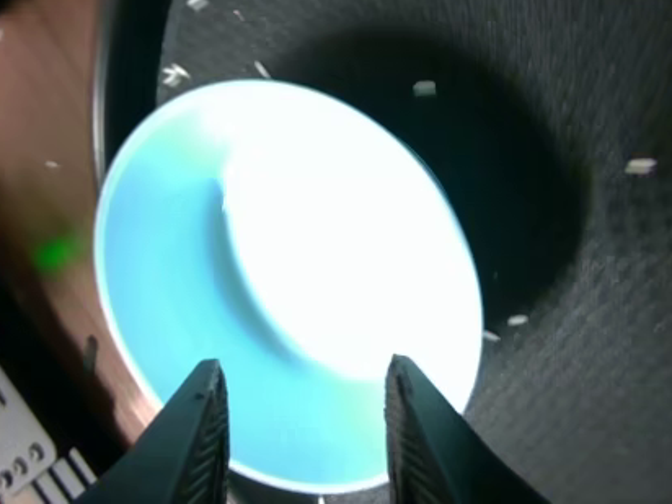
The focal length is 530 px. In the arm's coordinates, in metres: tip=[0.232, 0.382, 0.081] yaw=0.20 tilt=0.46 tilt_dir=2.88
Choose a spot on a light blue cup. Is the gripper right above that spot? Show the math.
Light blue cup: at (282, 260)
Where the gripper would land: (423, 259)
Error right in the image ≈ -0.051 m
Error up in the image ≈ -0.007 m
Image right, in the arm's axes = (cos(yaw), sin(yaw)) = (cos(0.20), sin(0.20)) = (0.980, 0.199)
Image up, in the arm's axes = (-sin(yaw), cos(yaw)) = (-0.199, 0.980)
Move = error right * image right + error up * image up = -0.051 * (0.980, 0.199) + (-0.007) * (-0.199, 0.980) = (-0.049, -0.017) m
New position = tip + move = (0.232, 0.382) + (-0.049, -0.017) = (0.183, 0.365) m
Distance to move = sqrt((-0.049)^2 + (-0.017)^2) = 0.052 m
Lined up (within 0.02 m)? 0.052 >= 0.02, so no
